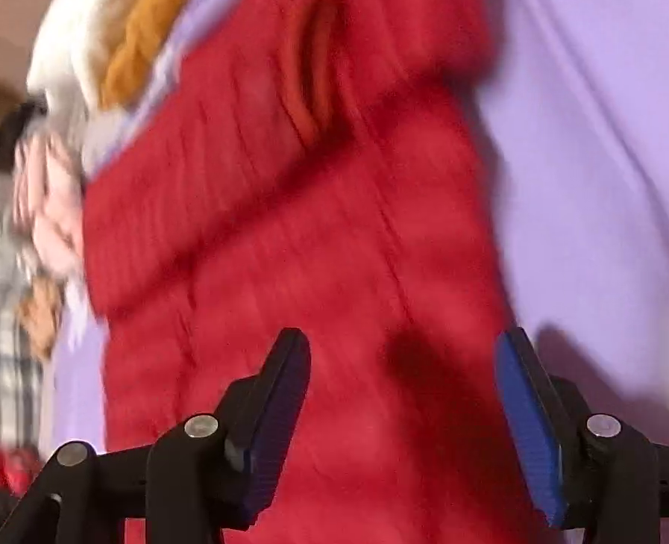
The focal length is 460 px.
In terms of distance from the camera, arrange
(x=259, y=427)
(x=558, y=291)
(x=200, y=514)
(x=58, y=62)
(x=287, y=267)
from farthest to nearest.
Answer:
(x=58, y=62) > (x=287, y=267) > (x=558, y=291) > (x=259, y=427) > (x=200, y=514)

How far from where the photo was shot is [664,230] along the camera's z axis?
0.351ft

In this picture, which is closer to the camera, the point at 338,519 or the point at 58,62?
the point at 338,519

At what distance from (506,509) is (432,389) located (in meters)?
0.046

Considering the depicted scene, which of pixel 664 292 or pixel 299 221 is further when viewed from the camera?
pixel 299 221

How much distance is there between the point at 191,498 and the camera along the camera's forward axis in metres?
0.065

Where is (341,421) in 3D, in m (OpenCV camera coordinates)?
(0.001, 0.055, 0.163)

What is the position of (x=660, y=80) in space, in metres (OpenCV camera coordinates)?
(0.108, -0.063, 0.114)

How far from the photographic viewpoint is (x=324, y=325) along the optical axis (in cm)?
18.2

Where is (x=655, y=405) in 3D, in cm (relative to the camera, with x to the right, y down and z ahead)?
(8.5, 4.0, 9.9)

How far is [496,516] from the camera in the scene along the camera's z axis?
0.381 ft

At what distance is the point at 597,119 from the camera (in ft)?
0.428

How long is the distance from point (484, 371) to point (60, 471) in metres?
0.119

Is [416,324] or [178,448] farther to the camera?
[416,324]

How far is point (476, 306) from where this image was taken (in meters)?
0.143

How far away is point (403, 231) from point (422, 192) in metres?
0.017

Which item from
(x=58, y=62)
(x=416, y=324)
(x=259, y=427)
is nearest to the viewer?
(x=259, y=427)

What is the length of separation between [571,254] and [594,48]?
0.083 m

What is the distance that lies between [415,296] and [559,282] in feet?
0.161

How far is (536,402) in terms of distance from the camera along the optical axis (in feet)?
0.272

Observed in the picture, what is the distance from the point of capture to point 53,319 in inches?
32.89

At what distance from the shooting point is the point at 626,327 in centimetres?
11.0

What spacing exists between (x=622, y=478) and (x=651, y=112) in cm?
11.8
